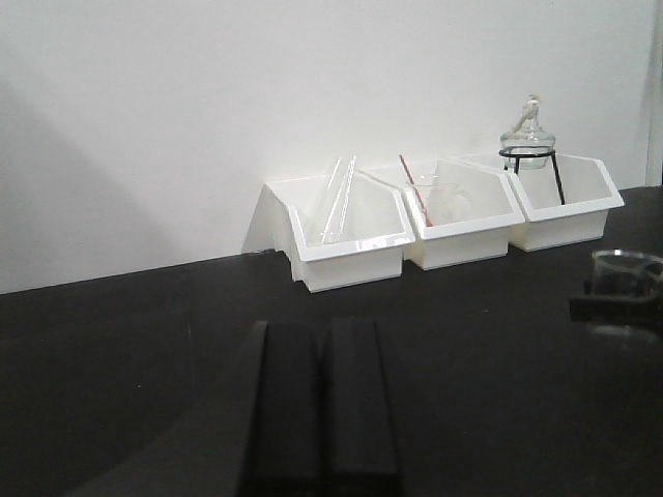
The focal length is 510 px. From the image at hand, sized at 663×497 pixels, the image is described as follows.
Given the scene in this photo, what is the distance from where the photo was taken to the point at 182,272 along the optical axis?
2.544 feet

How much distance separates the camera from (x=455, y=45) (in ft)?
2.80

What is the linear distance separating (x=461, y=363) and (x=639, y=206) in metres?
0.62

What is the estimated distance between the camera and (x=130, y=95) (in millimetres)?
738

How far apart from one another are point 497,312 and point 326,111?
0.42m

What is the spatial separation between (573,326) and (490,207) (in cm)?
25.1

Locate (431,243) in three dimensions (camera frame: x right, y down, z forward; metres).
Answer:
(0.148, 0.024, 0.681)

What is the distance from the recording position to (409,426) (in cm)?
8.0

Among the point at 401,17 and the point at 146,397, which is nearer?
the point at 146,397

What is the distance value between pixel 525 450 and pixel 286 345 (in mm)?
322

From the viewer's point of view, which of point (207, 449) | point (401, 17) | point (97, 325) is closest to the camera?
point (207, 449)

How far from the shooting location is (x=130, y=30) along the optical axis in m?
0.72

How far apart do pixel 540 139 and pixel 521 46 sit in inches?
8.66

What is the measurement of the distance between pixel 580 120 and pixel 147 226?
79.2 centimetres

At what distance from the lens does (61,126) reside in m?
0.72

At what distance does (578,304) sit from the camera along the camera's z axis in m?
0.38

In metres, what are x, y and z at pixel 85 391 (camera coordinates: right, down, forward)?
(-0.221, 0.157, 0.485)

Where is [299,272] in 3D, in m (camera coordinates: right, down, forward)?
(-0.027, 0.063, 0.687)

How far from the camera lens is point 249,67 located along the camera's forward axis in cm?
77.2

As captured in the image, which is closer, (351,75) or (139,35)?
(139,35)

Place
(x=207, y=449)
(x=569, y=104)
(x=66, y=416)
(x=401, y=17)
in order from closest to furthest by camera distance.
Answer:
(x=207, y=449) → (x=66, y=416) → (x=401, y=17) → (x=569, y=104)

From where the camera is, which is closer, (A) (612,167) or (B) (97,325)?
(B) (97,325)

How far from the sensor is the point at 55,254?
0.76 m
